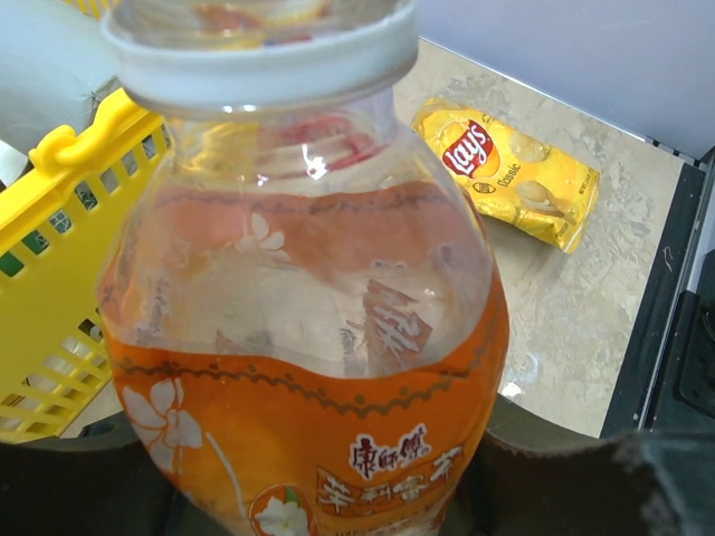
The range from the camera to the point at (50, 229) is 0.22 m.
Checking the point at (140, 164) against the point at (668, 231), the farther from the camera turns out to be the point at (668, 231).
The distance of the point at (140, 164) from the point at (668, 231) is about 0.56 m.
